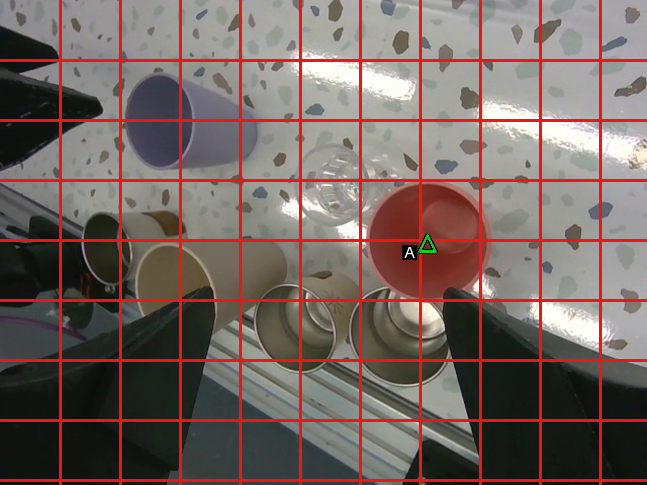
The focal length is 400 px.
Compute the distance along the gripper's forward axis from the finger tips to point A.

14.6 cm

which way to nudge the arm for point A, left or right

right

